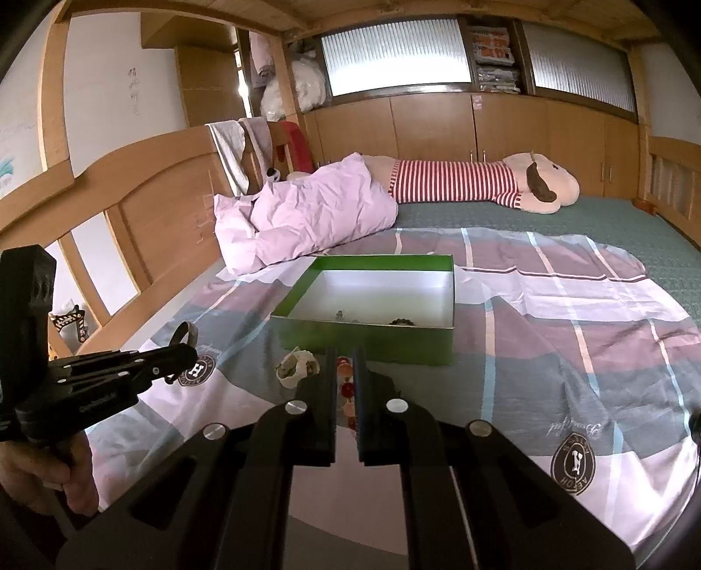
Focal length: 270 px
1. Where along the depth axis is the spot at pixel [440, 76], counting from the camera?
931mm.
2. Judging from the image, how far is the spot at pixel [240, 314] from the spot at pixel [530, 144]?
1341mm.
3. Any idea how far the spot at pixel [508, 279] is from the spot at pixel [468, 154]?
851mm.
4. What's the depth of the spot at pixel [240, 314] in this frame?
547mm.
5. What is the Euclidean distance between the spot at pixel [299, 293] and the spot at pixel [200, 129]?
623mm.
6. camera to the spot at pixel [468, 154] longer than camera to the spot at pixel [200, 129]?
Yes.
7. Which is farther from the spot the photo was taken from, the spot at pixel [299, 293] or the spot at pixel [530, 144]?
The spot at pixel [530, 144].
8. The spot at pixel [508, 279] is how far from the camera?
477mm.
